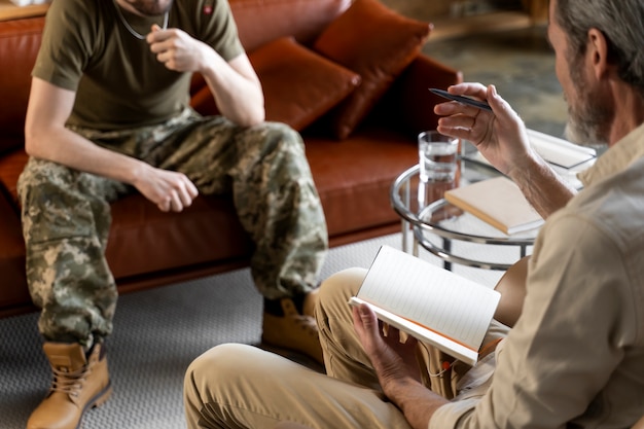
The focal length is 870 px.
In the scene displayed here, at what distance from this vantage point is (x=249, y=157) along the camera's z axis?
222cm

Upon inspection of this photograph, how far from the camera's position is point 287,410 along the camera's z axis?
127 centimetres

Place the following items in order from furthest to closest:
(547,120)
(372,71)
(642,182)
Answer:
(547,120) > (372,71) > (642,182)

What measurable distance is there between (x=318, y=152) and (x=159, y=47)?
2.02 feet

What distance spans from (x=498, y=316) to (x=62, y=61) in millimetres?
1215

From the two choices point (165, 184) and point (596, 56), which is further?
point (165, 184)

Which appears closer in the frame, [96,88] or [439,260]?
[96,88]

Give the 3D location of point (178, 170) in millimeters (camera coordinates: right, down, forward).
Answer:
(-384, -118, 2326)

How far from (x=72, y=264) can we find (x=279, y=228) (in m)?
0.52

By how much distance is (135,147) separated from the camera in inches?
90.4

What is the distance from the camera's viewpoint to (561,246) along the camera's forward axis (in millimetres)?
935

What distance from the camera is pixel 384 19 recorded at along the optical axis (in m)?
2.69

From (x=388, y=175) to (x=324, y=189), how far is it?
195 mm

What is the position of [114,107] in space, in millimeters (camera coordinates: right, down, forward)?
(-543, -280, 2275)

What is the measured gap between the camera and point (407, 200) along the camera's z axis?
2.13 meters

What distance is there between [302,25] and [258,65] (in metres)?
0.24

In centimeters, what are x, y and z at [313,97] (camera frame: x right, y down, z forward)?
(-3, -34, 255)

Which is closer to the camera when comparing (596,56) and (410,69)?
(596,56)

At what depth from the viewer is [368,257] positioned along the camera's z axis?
2.75 meters

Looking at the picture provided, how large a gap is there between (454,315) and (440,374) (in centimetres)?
10

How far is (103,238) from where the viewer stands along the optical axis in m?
2.11

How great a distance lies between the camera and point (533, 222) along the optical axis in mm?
1931

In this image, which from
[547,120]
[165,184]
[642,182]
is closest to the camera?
[642,182]
